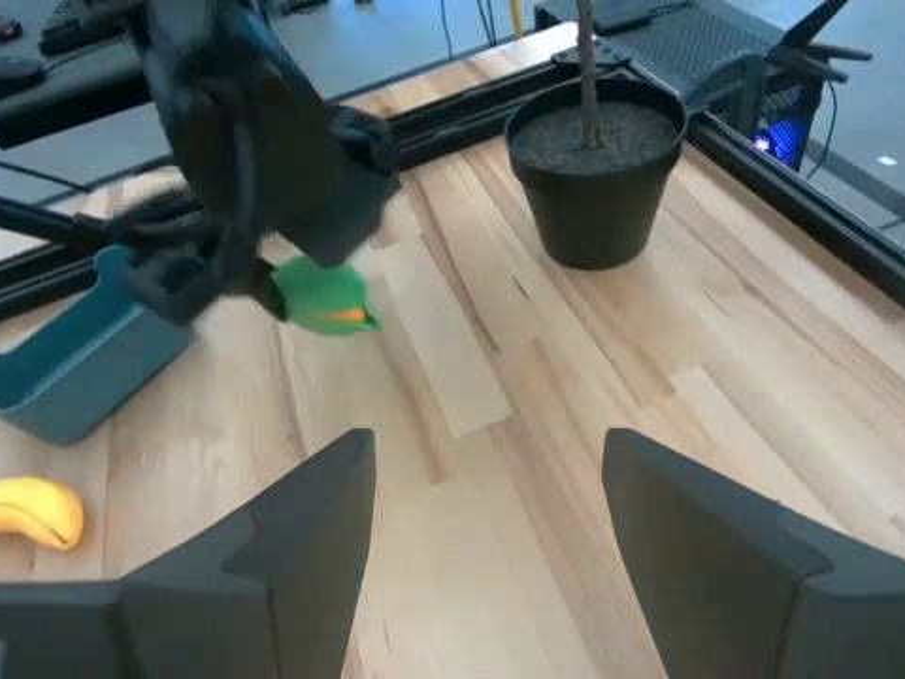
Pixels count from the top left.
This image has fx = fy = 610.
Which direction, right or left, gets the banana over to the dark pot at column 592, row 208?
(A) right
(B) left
A
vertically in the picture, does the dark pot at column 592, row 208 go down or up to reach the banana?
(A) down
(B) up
A
